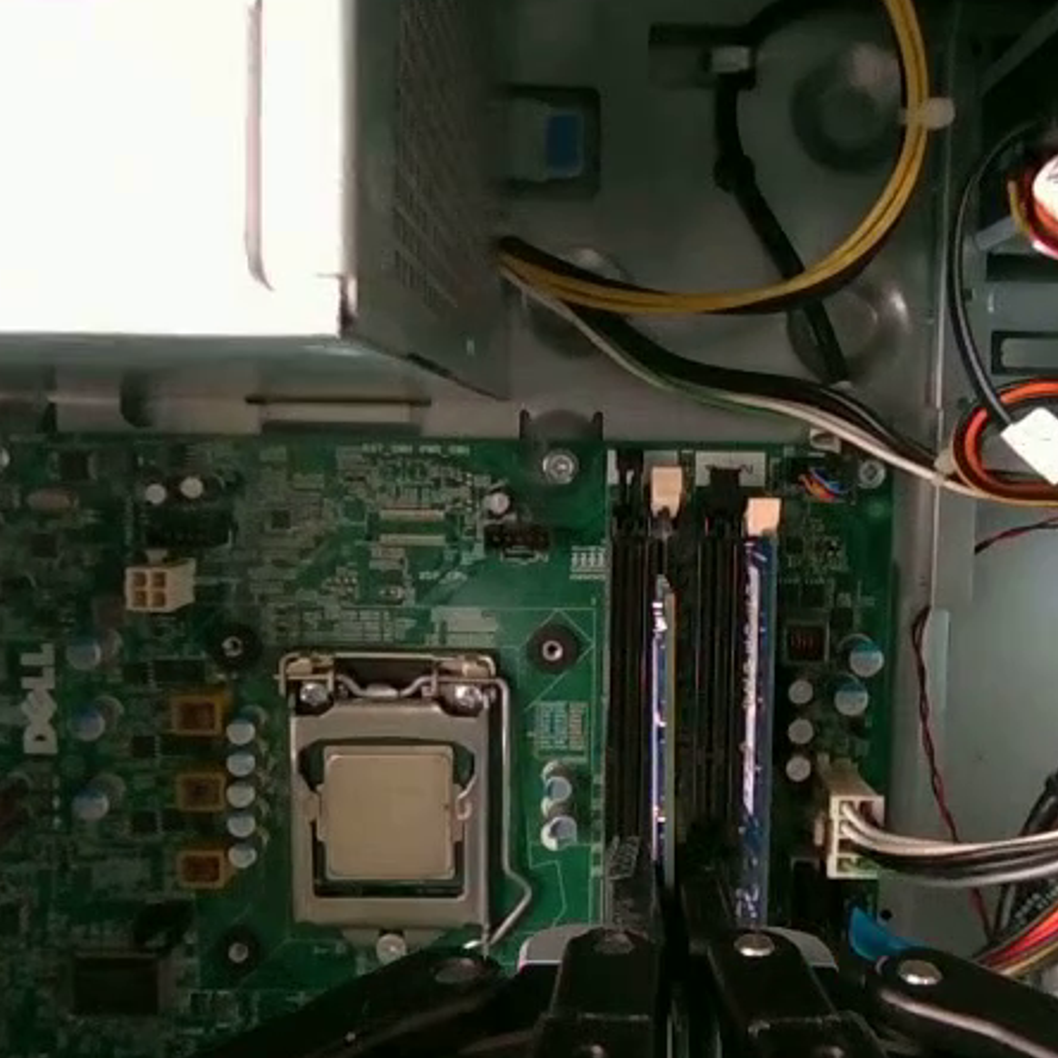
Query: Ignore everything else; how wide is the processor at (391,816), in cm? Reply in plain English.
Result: The span of the processor at (391,816) from edge to edge is 3.2 cm.
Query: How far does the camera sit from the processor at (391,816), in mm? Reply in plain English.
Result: From where the picture was taken, the processor at (391,816) is about 219 mm away.
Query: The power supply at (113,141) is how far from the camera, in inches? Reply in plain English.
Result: From the lens, the power supply at (113,141) is about 3.0 in away.
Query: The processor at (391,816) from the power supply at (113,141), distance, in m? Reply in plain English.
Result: The 3D distance between the processor at (391,816) and the power supply at (113,141) comes to 0.176 m.
